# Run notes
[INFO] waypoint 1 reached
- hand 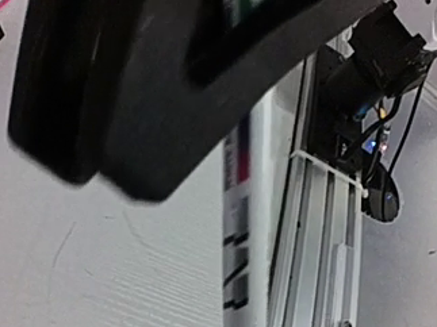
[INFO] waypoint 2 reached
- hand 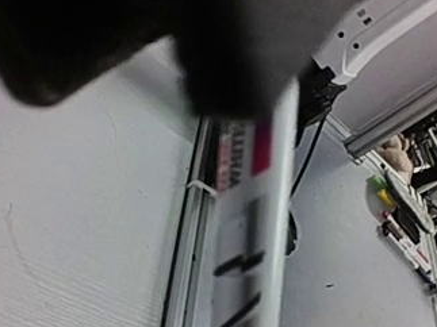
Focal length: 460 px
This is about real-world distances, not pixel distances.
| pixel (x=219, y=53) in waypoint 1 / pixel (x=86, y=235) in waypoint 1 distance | 285 mm |
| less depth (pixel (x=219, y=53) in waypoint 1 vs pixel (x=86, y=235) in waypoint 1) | Pixel (x=219, y=53) in waypoint 1 |
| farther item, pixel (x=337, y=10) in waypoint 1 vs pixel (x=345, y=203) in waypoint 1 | Pixel (x=345, y=203) in waypoint 1 |
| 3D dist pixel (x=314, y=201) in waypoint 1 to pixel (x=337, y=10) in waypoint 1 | 383 mm |
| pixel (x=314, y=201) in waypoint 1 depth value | 451 mm |
